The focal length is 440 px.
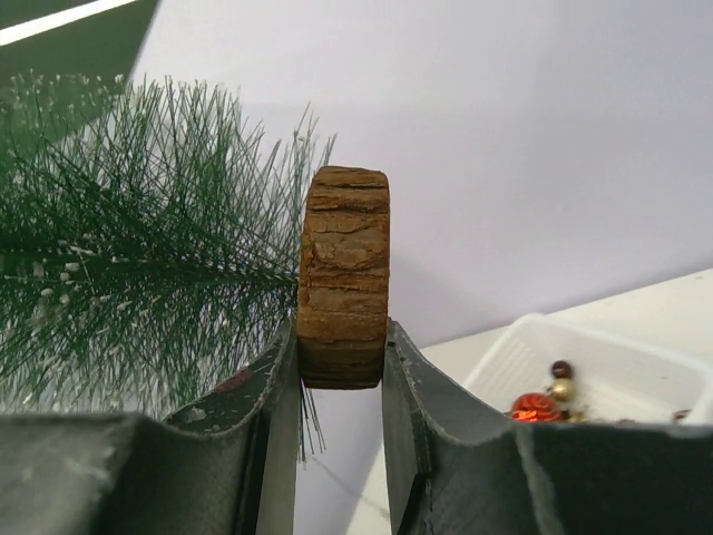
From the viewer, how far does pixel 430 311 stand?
3.461ft

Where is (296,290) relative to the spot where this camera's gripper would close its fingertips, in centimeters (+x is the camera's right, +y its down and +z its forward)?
(-1.9, -1.3, 1.7)

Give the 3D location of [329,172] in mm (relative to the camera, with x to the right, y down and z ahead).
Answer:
(-9, -32, 140)

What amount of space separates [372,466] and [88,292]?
939 millimetres

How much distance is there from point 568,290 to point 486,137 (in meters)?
0.35

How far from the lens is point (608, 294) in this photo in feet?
2.68

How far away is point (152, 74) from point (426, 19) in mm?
590

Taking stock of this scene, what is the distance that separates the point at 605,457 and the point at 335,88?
79.8cm

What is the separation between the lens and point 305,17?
0.69m

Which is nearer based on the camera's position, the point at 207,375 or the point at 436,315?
the point at 207,375

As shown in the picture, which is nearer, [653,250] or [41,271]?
[41,271]

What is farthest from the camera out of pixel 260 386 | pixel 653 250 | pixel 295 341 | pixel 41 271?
pixel 653 250

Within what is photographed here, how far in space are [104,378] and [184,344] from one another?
30 millimetres

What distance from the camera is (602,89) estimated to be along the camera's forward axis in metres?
0.60

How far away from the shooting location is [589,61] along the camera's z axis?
581mm

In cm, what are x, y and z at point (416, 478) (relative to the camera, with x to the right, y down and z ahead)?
(1.0, 3.5, 7.2)

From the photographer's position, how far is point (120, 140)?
15.2 centimetres

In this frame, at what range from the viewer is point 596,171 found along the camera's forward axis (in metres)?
0.67

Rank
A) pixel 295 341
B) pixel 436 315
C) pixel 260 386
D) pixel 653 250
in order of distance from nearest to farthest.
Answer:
pixel 260 386, pixel 295 341, pixel 653 250, pixel 436 315

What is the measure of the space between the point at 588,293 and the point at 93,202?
0.87m

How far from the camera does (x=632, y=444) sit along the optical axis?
0.03m

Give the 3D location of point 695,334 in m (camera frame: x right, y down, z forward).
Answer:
(0.497, 0.093, 0.631)

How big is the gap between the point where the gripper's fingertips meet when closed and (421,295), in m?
0.90

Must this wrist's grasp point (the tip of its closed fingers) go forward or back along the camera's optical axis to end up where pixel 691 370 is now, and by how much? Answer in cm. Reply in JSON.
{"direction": "forward", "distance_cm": 35.3}

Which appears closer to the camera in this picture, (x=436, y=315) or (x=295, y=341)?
(x=295, y=341)

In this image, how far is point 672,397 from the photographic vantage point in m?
0.57

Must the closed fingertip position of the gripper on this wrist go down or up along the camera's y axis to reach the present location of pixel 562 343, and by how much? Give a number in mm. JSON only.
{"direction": "down", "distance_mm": 101}
